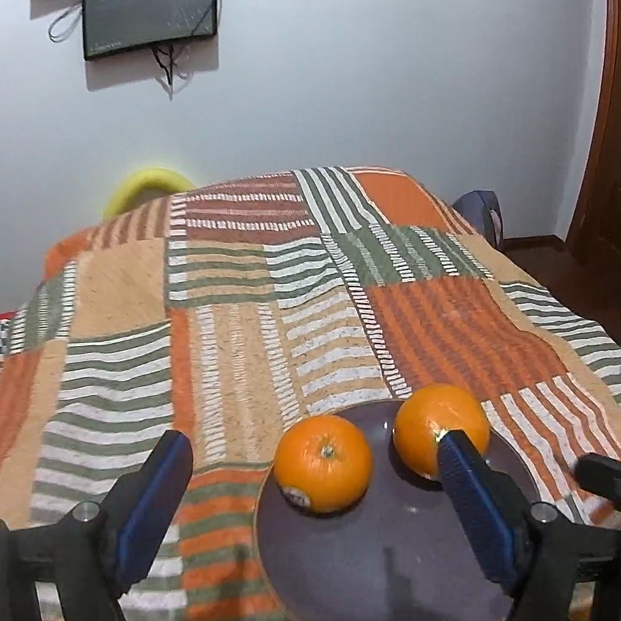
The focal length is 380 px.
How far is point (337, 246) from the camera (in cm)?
47.3
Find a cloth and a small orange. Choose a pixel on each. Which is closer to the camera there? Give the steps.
Cloth: pixel (231, 312), depth ~ 38.9 cm
Small orange: pixel (323, 459), depth ~ 21.8 cm
Compare the depths: 21.8 < 38.9
Answer: small orange
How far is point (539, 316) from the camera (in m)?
0.42
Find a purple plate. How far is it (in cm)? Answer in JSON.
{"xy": [384, 580], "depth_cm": 19.7}
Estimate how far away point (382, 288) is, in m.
0.42
